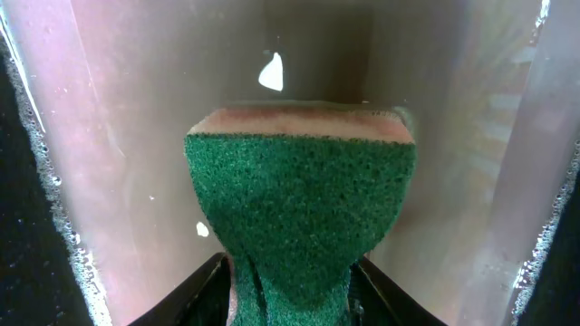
Q1. From the camera, how far is point x=272, y=221? Reply in plain English.
A1. It's roughly 7.7 cm from the lens.

Q2. What depth does the camera see point x=310, y=137 at? Reply in plain English.
A2. Around 7.0 cm.

Q3. Tell me the distance from the viewpoint to the green sponge at x=300, y=191. Reply in plain English.
A3. That's 7.3 cm.

Q4. How far from the camera would you say point x=456, y=20 is? Reply in plain English.
A4. About 7.6 cm.

Q5. How far away does point x=241, y=261 sit from the point where this was shot? Reply in plain English.
A5. 8.5 cm from the camera.

